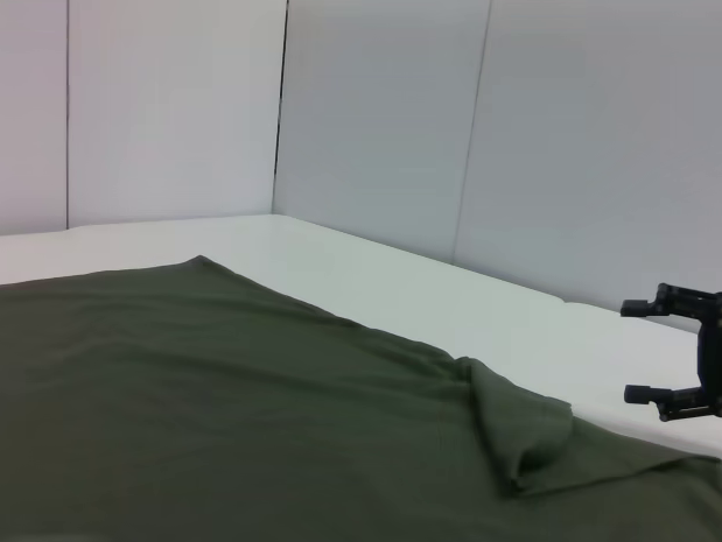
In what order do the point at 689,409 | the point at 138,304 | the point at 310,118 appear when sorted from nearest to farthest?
the point at 689,409 < the point at 138,304 < the point at 310,118

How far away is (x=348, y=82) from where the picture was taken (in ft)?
3.701

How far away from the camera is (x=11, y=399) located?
50.1 centimetres

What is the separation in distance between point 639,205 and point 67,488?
732mm

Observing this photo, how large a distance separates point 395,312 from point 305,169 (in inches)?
19.11

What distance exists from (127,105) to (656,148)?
702 millimetres

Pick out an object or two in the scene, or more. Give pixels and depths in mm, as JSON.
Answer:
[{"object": "cloth", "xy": [223, 413], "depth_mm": 516}]

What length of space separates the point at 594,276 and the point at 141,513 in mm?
703

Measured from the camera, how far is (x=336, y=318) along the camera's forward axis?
74.4 cm

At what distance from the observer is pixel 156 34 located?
1.012 m

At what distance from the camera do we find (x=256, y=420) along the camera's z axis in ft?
1.679

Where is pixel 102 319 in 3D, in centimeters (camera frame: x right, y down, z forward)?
(-24.3, 4.6, 66.9)

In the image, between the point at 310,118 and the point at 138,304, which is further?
the point at 310,118

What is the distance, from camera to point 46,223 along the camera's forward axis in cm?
95.9

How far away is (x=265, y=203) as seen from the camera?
49.21 inches

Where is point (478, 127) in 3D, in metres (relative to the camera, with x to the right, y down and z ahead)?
(0.166, -0.202, 1.006)

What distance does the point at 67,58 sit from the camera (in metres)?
0.926
